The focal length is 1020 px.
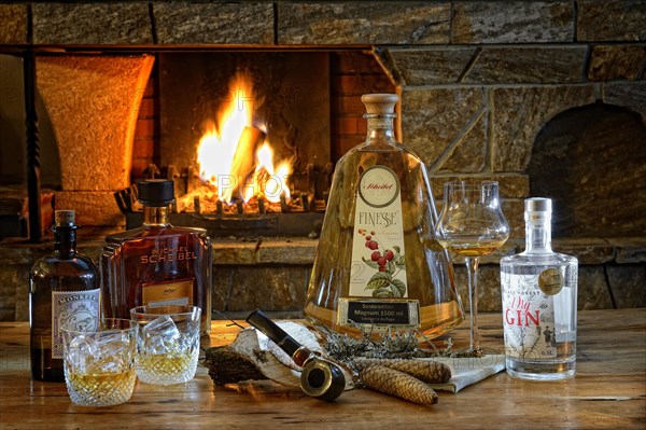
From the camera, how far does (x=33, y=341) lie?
1259 mm

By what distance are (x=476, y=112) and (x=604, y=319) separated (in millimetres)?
1376

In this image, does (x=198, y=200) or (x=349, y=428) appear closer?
(x=349, y=428)

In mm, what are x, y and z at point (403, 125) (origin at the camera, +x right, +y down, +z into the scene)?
(226, -252, 2877)

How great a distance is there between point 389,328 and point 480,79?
1614 mm

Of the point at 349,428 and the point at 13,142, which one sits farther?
the point at 13,142

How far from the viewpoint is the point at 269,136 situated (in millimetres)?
3188

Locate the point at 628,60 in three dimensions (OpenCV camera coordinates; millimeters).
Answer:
(858, -433, 2863)

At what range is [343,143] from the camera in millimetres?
3234

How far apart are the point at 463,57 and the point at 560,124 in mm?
389

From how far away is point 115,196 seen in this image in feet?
10.2

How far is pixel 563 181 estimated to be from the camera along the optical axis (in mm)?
3035

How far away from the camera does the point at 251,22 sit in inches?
112

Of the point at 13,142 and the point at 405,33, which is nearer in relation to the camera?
the point at 405,33

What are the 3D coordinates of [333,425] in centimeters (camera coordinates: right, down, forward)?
(1, 22, 106)

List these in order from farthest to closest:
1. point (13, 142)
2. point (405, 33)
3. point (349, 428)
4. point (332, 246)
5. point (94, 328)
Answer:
point (13, 142) → point (405, 33) → point (332, 246) → point (94, 328) → point (349, 428)

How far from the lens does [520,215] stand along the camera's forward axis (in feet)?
9.57

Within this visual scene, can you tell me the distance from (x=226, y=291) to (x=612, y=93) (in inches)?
48.6

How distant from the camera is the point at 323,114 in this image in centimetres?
319

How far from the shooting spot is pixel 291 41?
2.84 metres

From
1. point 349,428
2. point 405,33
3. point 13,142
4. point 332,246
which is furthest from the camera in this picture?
point 13,142

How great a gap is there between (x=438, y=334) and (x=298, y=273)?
1.48 meters

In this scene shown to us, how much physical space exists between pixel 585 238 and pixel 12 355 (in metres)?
2.01
